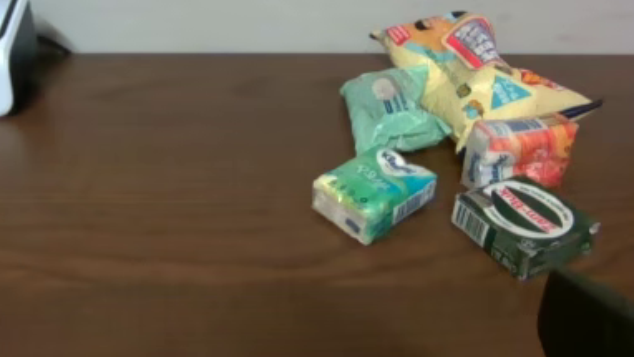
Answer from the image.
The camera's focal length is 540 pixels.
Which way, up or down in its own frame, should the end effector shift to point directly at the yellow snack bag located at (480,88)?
down
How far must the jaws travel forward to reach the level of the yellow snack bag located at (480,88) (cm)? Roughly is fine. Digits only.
34
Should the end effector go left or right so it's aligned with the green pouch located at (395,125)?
right
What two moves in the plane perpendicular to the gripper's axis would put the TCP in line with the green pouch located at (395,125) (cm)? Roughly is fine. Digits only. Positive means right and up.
[11, -10]
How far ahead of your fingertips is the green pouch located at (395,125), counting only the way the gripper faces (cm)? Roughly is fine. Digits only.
32
